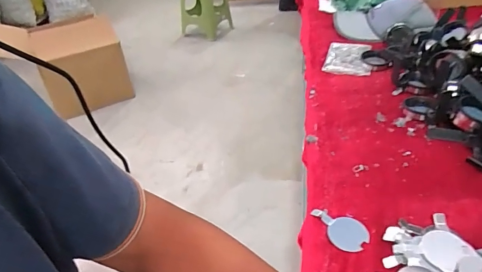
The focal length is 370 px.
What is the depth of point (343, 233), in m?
0.494
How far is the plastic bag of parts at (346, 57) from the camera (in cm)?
90.8
